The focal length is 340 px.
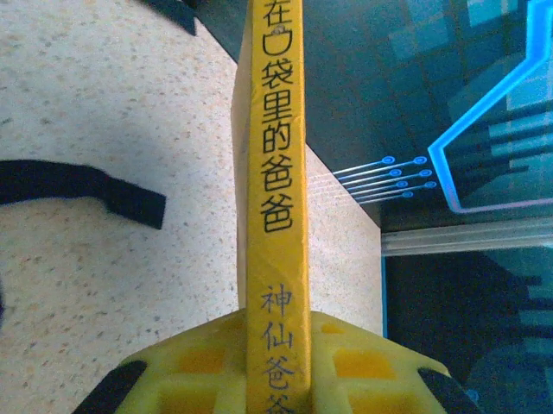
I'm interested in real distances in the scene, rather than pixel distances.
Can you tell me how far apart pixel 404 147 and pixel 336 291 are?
0.216 metres

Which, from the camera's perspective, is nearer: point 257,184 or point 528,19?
point 257,184

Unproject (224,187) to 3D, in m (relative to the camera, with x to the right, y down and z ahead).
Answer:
(-0.046, -0.017, 0.297)

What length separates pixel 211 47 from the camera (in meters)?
0.311

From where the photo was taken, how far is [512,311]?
1.866 feet

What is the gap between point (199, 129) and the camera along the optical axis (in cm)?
28.1

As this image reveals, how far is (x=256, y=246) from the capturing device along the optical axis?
6.2 centimetres

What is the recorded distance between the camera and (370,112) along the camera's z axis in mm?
393

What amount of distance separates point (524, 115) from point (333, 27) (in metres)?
0.245

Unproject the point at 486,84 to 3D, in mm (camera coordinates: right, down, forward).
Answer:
(215, -124, 340)

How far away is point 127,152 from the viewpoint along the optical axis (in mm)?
219

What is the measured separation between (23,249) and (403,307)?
2.131 feet

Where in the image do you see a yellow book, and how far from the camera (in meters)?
(275, 129), 0.065 meters

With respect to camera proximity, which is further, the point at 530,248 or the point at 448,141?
the point at 530,248

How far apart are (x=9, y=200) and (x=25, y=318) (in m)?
0.057

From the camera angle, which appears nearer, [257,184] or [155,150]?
[257,184]

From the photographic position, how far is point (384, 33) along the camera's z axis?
0.986ft

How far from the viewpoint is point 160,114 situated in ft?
0.814

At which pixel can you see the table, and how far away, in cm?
(104,259), 19.6 cm
